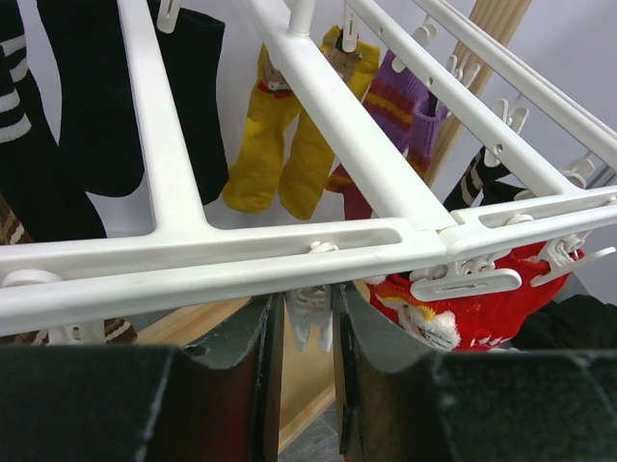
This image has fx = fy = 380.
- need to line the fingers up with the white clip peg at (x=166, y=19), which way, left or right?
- Left.
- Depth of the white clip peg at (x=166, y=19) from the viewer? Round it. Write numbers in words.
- Thirty-one centimetres.
